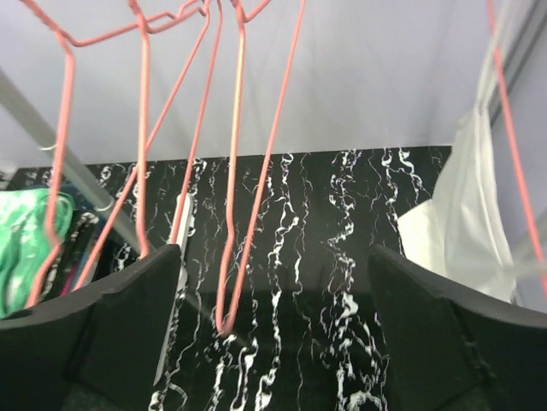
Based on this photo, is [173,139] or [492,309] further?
[173,139]

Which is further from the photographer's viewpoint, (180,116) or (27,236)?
(180,116)

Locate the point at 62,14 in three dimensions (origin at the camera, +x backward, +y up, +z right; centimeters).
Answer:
(-53.0, 31.2, -34.3)

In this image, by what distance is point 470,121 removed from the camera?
0.387 metres

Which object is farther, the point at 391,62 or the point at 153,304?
the point at 391,62

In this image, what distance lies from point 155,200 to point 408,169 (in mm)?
559

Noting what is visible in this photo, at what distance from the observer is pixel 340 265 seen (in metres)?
0.605

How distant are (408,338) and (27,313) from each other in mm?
103

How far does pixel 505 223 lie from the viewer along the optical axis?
23.69 inches

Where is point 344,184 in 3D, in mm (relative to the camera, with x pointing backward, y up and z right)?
(-706, 52, 143)

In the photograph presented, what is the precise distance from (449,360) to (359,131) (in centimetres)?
67.9

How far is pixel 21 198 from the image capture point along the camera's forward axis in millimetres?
598

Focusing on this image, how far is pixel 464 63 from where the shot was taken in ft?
1.871

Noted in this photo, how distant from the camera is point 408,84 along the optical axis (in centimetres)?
61.0

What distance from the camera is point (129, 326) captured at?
9.7 centimetres

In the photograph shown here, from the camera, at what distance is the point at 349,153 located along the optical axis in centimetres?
75.2

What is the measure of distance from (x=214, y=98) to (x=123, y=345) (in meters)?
0.623

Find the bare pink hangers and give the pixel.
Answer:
[144, 137]
